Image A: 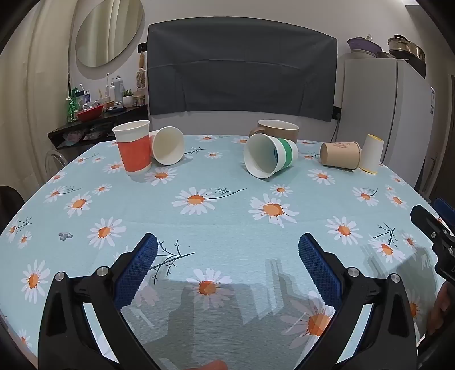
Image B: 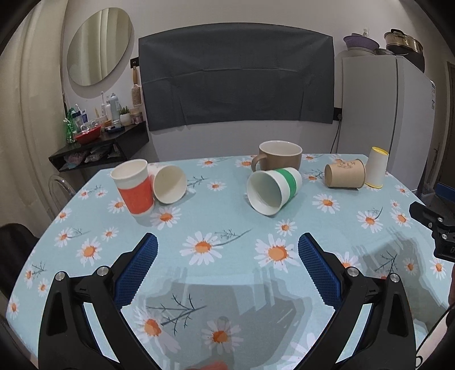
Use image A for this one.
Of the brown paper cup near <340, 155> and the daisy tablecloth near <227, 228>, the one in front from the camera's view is the daisy tablecloth.
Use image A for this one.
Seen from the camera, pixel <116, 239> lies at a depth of 16.6 centimetres.
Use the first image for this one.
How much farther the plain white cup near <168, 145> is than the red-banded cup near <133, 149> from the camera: 5.9 centimetres.
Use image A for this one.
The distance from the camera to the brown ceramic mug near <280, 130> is 34.0 centimetres.
